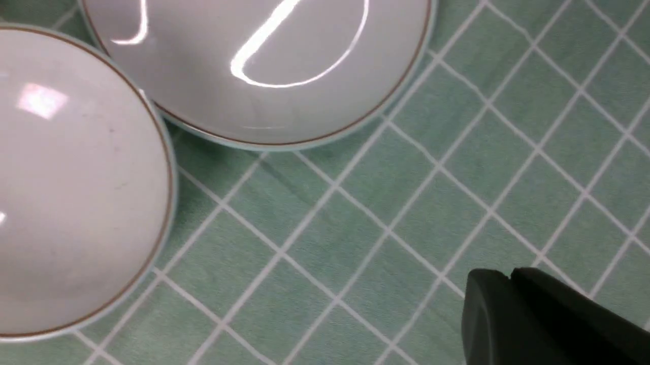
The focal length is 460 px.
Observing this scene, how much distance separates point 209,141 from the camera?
0.24 m

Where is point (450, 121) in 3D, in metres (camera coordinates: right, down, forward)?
(0.071, -0.038, 0.263)

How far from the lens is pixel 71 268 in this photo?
0.743 feet

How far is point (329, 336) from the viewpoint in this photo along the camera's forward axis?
0.24m

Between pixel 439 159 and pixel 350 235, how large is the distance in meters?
0.07

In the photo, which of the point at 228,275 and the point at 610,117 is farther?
the point at 610,117

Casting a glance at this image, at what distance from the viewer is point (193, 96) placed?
225 millimetres

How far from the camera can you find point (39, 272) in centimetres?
22.4

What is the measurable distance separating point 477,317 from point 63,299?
0.666 ft

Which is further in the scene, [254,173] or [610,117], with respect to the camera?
[610,117]

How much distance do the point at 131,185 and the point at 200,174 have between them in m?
0.03

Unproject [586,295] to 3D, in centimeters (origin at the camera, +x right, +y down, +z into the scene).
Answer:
(15.3, 6.3, 27.1)

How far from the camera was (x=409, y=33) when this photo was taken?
0.803ft

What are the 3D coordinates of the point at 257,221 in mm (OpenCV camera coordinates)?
(-37, 18, 242)

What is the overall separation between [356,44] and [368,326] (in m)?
0.15

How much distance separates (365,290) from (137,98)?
14.9cm

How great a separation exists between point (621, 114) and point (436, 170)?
12.6 cm

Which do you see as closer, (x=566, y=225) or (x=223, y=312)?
(x=223, y=312)

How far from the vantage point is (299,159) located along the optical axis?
247 millimetres

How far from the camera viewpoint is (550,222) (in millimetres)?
270

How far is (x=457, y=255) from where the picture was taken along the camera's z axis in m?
0.26

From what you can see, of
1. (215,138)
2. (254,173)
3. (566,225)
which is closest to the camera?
(215,138)

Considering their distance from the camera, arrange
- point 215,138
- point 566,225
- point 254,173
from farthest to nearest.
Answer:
point 566,225 > point 254,173 > point 215,138
